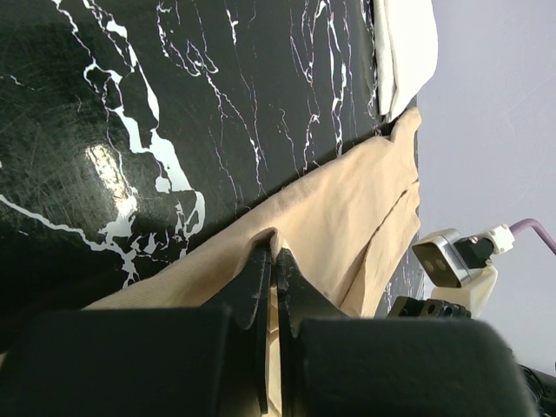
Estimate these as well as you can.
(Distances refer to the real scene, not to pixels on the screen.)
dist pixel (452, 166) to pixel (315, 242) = 21in
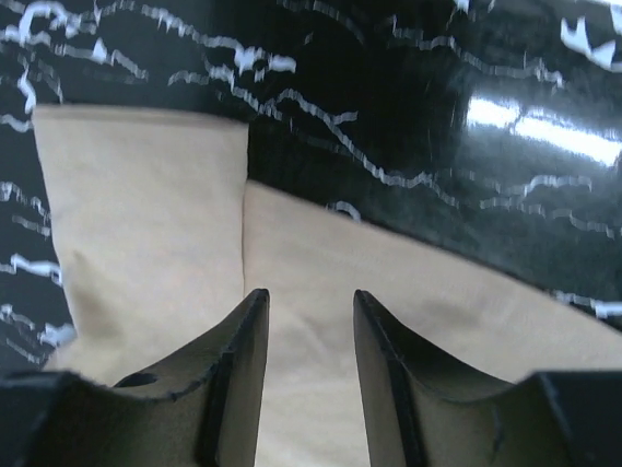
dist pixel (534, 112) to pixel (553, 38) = 1in
